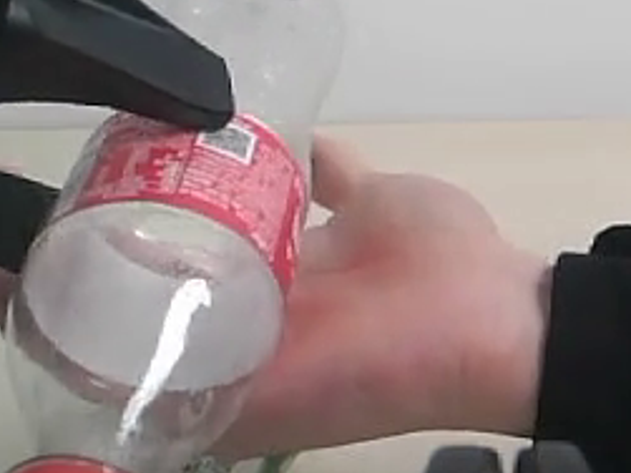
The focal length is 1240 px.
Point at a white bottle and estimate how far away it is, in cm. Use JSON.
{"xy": [144, 313], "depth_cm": 24.7}
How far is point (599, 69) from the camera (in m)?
0.683
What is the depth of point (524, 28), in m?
0.672
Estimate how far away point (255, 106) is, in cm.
30.5
